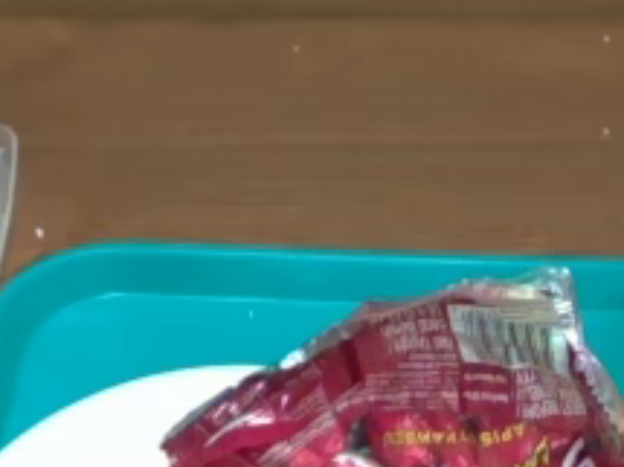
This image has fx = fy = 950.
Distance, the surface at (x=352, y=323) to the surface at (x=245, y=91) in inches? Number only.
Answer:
11.1
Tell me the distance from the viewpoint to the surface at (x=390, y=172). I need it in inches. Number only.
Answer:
18.2
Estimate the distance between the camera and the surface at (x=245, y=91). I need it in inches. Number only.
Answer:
20.4
